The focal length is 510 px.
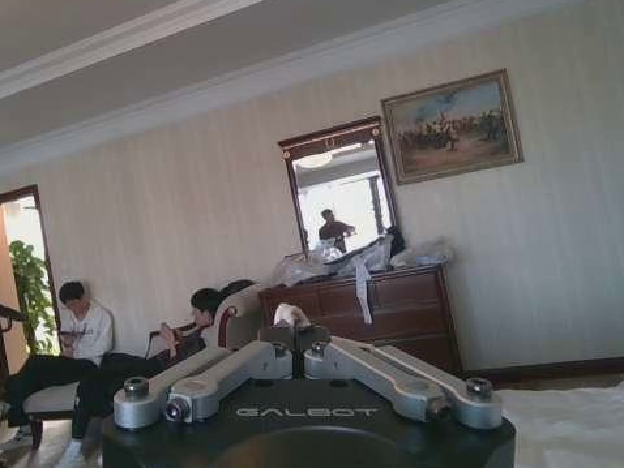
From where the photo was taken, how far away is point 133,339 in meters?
4.174

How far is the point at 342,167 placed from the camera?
3.598 meters

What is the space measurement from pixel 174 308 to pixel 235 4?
2.381 metres

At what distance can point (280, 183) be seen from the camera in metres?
3.758

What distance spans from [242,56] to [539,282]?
8.034 feet

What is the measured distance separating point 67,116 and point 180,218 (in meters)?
1.231

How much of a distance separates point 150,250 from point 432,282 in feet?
7.418

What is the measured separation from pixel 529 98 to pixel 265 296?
6.836ft

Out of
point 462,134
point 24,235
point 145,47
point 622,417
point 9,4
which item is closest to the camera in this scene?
point 622,417

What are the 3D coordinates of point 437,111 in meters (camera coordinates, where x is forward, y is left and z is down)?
(3.438, -0.824, -0.812)

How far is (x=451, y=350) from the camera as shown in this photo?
304.4cm

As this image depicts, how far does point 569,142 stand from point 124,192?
10.664ft

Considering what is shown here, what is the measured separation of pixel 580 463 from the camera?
3.766 feet

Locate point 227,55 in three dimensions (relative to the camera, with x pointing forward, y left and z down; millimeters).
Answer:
(3391, 571, -1213)

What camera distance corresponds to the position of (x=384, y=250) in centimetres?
320.3

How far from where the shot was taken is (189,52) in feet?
10.490

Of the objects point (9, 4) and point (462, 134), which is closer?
point (9, 4)

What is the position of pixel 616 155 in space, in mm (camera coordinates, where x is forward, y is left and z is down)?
(3195, -1808, -470)

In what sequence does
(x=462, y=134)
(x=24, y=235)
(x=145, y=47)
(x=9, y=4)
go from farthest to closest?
(x=24, y=235) > (x=462, y=134) > (x=145, y=47) > (x=9, y=4)

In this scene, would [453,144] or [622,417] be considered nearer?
[622,417]

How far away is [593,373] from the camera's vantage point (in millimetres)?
3287

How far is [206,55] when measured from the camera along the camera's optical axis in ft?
10.864

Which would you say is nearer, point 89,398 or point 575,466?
point 575,466
